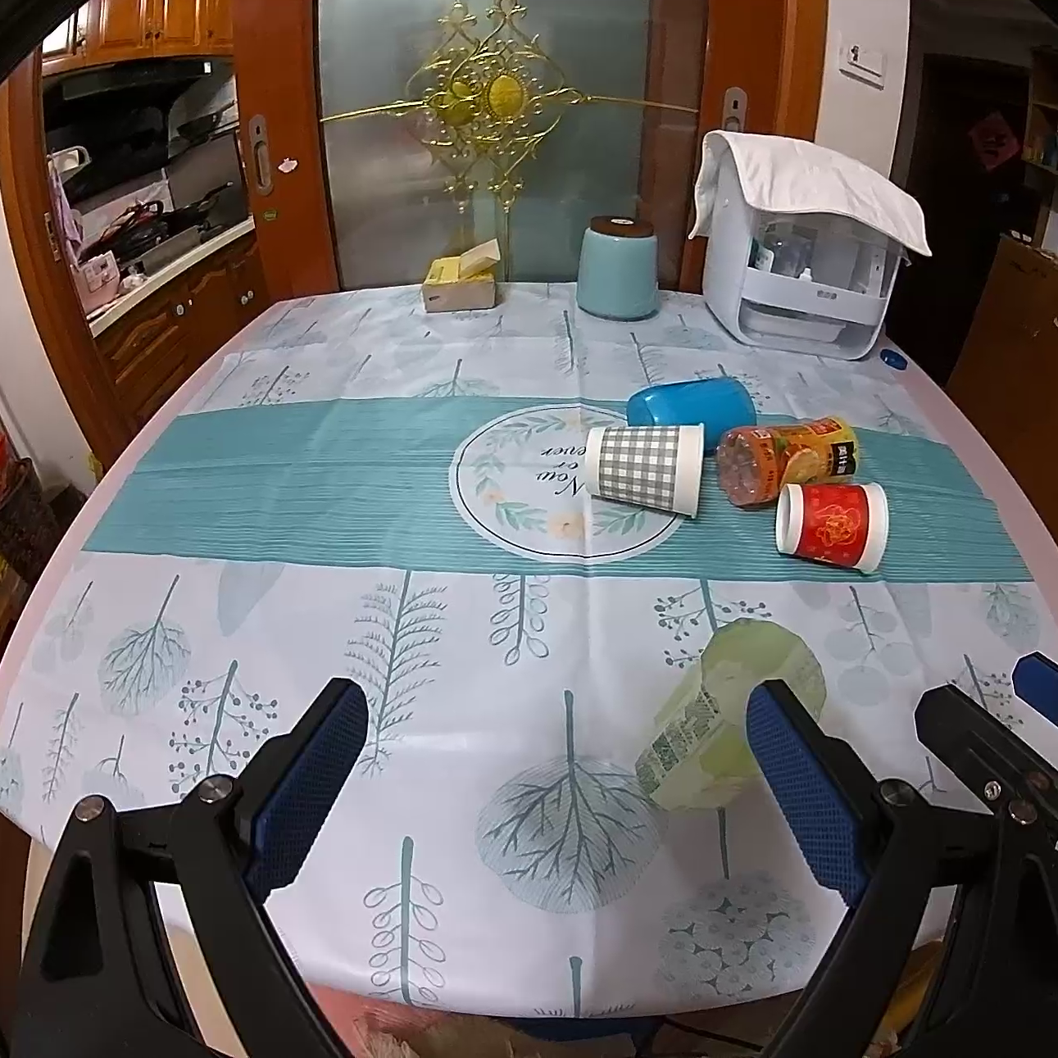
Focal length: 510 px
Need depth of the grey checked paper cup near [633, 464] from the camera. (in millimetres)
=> 355 millimetres
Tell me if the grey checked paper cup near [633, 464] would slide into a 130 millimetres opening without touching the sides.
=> yep
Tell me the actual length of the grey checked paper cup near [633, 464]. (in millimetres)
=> 84 millimetres
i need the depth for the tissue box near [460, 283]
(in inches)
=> 24.6 inches
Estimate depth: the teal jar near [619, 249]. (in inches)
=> 22.2 inches
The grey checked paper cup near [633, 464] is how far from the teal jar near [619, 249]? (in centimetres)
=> 38.7 centimetres
